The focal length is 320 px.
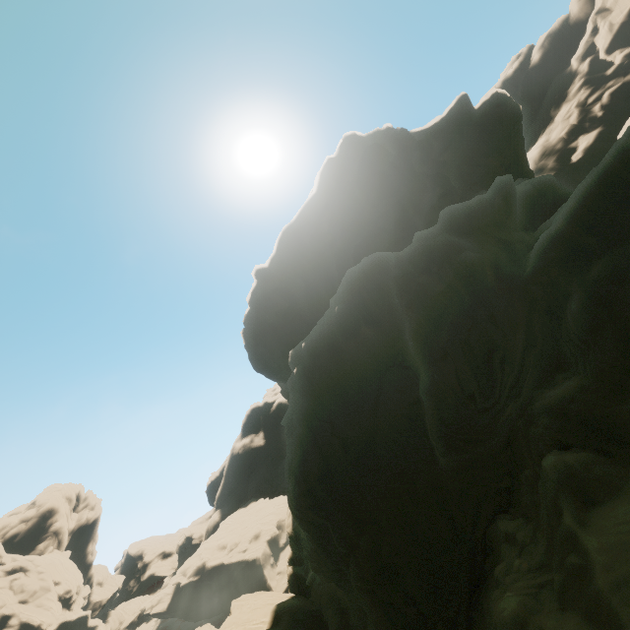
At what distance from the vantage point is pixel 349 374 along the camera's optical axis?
53.5 ft

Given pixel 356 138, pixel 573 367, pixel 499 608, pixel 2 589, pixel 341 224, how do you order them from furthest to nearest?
pixel 2 589 → pixel 356 138 → pixel 341 224 → pixel 573 367 → pixel 499 608

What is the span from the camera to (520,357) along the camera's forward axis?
14.2 m

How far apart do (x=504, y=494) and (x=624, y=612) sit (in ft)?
34.6

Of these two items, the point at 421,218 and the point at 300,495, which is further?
the point at 421,218

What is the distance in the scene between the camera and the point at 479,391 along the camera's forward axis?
13.2 metres

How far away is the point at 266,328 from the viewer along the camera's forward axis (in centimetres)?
4425

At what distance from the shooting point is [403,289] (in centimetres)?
1563

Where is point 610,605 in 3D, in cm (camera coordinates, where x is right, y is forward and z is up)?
(654, 696, -643)

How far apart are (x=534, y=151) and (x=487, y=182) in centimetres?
5068

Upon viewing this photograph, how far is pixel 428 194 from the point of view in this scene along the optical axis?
36.7 metres

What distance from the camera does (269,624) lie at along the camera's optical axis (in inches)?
972

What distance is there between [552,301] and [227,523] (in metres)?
90.5

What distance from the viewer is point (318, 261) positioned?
36.8 metres

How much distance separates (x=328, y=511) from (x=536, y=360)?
12.4 metres

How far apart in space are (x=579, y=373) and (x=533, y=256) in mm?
5476

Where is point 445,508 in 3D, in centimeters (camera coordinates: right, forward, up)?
(644, 1555, -955)

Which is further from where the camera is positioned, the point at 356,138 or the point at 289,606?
the point at 356,138

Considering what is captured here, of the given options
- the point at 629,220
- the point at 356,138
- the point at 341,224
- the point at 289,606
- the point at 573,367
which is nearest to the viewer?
the point at 629,220

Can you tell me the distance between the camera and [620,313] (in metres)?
11.3

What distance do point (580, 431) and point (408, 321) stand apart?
7508 mm

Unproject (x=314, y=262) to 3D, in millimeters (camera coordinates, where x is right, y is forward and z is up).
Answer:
(-58, 37281, 6233)
